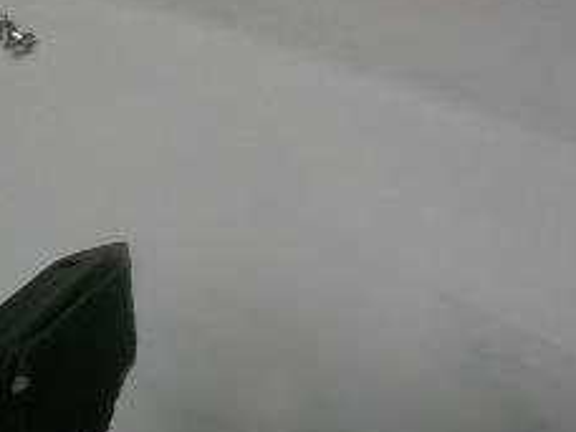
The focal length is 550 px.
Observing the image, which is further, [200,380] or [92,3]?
[92,3]

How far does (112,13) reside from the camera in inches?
11.04

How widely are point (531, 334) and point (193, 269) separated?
10.7 cm

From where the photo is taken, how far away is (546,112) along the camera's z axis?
22.3 centimetres

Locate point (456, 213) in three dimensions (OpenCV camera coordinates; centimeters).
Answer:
(5.8, -0.1, 18.9)

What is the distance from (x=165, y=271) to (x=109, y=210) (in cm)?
3.3

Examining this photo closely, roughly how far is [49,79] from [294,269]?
0.476 ft

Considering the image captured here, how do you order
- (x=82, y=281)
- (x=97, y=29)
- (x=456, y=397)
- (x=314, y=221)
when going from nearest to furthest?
(x=82, y=281)
(x=456, y=397)
(x=314, y=221)
(x=97, y=29)

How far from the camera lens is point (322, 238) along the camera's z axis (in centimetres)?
18.4

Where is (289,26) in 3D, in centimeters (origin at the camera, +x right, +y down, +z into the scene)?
(0.1, -9.1, 26.9)

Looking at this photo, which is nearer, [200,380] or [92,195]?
[200,380]

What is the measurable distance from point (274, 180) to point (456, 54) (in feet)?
0.369

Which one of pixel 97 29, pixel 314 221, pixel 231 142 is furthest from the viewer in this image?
pixel 97 29

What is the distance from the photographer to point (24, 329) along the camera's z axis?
67 millimetres

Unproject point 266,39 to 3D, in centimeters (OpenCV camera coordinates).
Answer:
(-1.0, -8.2, 26.2)

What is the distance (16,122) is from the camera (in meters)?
0.225

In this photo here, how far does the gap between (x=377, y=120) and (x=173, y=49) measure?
0.103 meters

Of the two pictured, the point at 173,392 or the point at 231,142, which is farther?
the point at 231,142

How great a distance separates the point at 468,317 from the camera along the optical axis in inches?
6.53

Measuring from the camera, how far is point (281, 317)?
0.550 ft

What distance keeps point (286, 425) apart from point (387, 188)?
9.1cm

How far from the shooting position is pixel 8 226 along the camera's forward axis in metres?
0.189

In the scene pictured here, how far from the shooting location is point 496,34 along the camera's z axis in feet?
0.856
